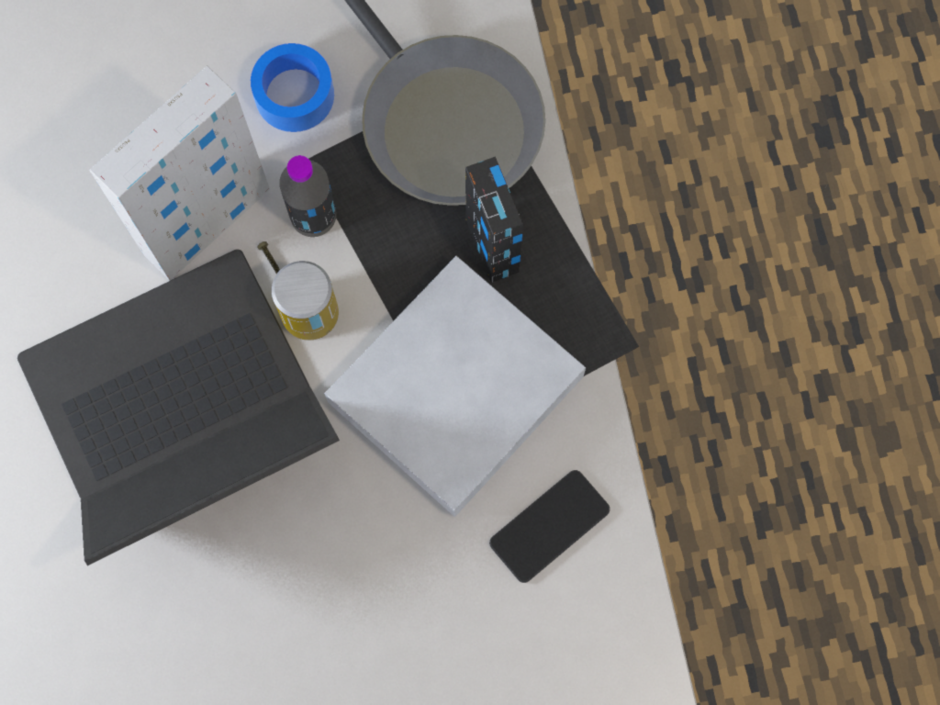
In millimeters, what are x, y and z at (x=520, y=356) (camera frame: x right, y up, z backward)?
(62, -5, -1943)

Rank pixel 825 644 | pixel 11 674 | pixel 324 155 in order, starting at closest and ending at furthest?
pixel 11 674 → pixel 324 155 → pixel 825 644

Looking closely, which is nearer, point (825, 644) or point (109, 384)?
point (109, 384)

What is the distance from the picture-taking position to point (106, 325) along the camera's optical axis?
6.553 feet

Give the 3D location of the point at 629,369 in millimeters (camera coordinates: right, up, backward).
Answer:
(292, -31, -2857)

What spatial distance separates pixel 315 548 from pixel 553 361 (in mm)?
377

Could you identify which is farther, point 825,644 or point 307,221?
point 825,644

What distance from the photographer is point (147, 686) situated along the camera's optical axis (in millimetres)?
1892

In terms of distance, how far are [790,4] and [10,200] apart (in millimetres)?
1655

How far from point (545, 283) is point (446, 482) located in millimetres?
304

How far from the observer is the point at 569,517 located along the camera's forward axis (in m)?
1.94

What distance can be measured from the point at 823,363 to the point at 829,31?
668 millimetres

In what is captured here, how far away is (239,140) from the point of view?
186.6 centimetres

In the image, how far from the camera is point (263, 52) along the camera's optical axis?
6.917 feet

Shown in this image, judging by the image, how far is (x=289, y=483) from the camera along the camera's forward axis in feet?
6.42

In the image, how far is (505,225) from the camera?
1.84 m

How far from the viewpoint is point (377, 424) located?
1.92 meters

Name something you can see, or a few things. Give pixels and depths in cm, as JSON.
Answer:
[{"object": "bottle", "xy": [307, 196], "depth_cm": 191.4}]
